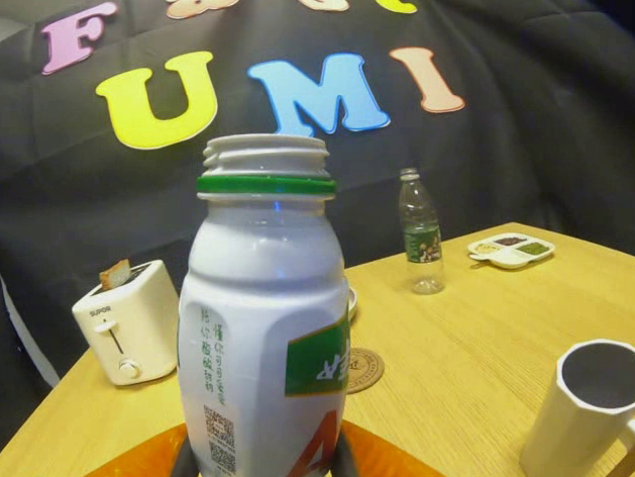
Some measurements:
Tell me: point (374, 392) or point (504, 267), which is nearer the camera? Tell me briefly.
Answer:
Depth-wise, of point (374, 392) and point (504, 267), the nearer is point (374, 392).
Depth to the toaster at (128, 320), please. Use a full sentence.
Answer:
The distance from the camera to the toaster at (128, 320) is 37.1 cm.
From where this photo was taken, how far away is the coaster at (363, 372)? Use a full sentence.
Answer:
The coaster at (363, 372) appears at a camera distance of 34.1 cm.
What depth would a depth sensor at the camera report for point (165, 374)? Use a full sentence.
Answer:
Relative to the camera, point (165, 374) sits at a depth of 40.0 cm.
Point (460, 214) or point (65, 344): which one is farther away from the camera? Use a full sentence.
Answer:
Of point (460, 214) and point (65, 344), the camera is farther from point (460, 214).
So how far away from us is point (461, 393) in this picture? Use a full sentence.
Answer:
In this image, the depth of point (461, 393) is roughly 27.5 cm.
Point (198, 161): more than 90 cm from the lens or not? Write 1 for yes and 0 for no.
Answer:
0
